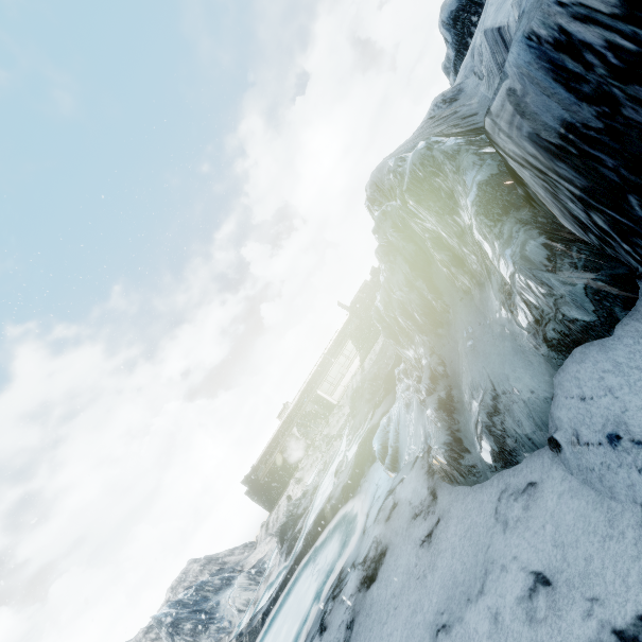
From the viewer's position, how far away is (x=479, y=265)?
554 cm

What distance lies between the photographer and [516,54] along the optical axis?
10.3 feet

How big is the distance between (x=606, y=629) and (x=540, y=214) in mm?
4080

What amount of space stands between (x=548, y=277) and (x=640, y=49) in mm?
2138

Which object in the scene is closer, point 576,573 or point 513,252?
point 576,573

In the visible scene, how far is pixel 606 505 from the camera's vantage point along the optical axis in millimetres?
3411

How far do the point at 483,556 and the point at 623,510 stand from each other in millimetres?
2191

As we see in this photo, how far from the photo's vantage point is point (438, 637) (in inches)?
181

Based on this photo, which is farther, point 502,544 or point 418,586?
point 418,586

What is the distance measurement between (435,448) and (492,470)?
102cm

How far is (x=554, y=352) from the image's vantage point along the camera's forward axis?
14.5 ft

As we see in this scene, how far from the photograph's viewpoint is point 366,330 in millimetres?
39721

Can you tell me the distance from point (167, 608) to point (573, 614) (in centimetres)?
3406

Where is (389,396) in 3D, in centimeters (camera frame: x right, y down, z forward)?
(329, 356, 1595)

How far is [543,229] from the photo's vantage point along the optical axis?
410 cm

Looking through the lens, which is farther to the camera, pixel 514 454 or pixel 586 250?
pixel 514 454

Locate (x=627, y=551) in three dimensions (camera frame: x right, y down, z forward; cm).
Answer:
(271, 203, 295)

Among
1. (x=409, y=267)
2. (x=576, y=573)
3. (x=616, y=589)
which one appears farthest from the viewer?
(x=409, y=267)

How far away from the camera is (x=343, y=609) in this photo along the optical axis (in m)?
7.53

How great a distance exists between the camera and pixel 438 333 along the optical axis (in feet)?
22.4

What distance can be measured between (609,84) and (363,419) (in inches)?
816

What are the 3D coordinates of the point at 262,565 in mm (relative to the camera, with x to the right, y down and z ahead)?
(-4475, 18960, 26247)

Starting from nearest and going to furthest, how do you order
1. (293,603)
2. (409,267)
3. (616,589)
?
1. (616,589)
2. (409,267)
3. (293,603)
